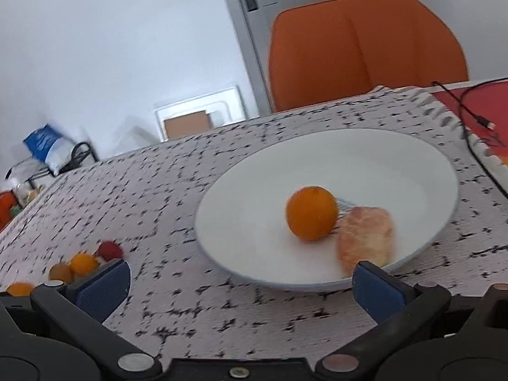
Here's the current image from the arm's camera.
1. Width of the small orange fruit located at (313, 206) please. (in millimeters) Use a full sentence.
In reality, the small orange fruit located at (313, 206) is 38 mm wide.
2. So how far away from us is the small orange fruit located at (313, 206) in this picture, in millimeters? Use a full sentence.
The distance from the camera to the small orange fruit located at (313, 206) is 245 mm.
